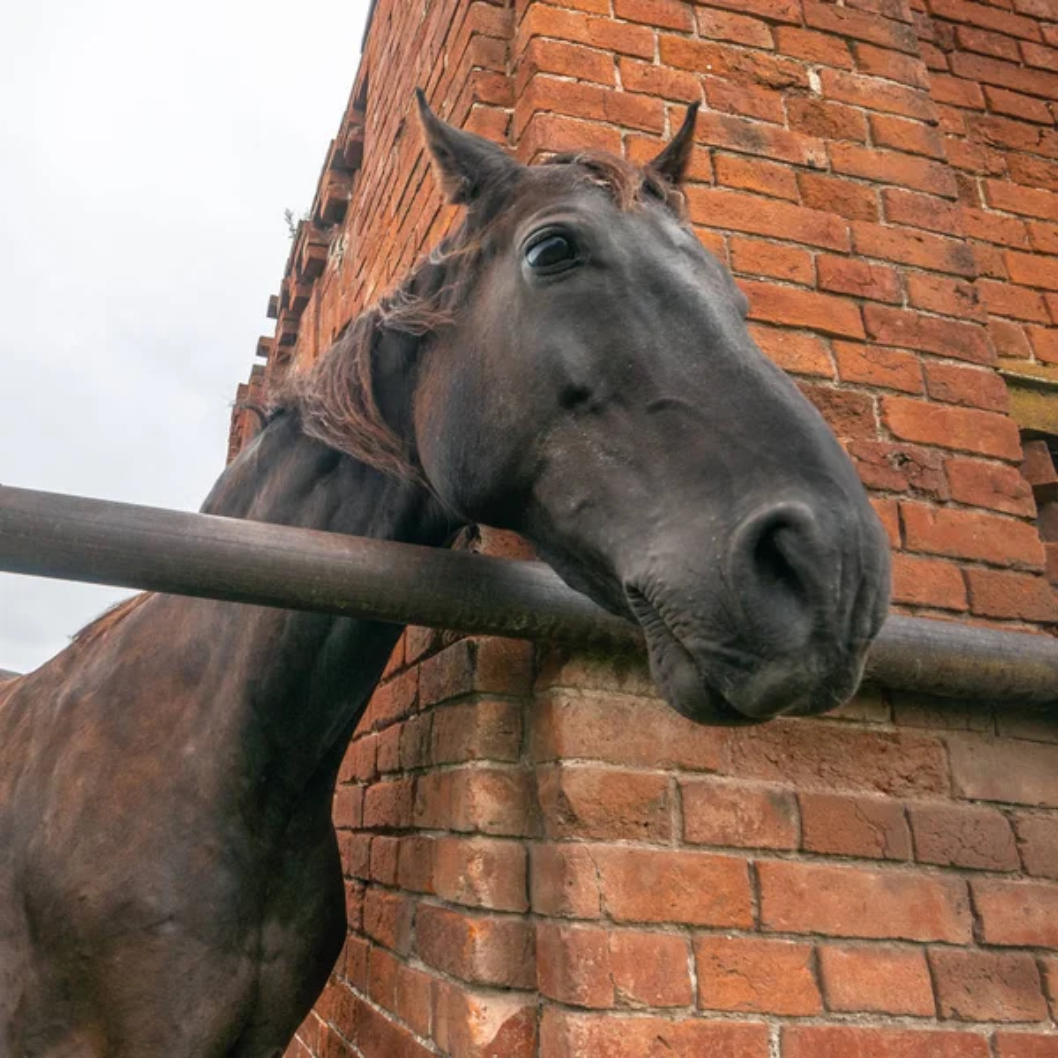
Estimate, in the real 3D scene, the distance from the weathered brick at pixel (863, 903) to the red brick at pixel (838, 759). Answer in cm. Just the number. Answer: 14.9
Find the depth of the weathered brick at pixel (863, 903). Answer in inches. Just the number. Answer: 55.3
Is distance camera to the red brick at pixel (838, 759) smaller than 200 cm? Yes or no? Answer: Yes
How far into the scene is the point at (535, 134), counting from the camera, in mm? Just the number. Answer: 1641
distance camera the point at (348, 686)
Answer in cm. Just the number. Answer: 146.5
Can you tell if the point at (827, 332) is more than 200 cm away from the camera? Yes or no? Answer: No
